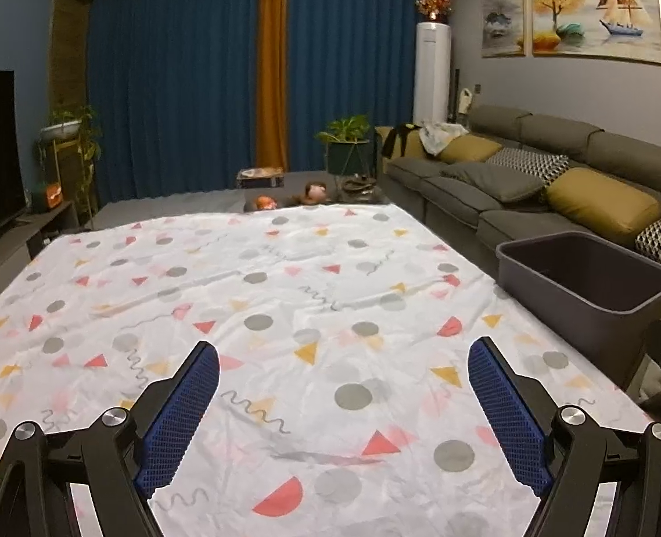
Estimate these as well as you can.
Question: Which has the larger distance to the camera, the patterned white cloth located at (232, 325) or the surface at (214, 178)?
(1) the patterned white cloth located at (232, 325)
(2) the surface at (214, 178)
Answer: 2

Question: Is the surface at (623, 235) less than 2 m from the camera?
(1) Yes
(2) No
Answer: 1

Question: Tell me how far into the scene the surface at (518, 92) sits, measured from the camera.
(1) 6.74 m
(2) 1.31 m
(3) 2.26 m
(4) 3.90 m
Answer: 3

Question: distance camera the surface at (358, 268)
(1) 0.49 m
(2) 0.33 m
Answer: 1

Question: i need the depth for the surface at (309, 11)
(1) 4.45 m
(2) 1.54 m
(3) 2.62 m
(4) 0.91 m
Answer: 3

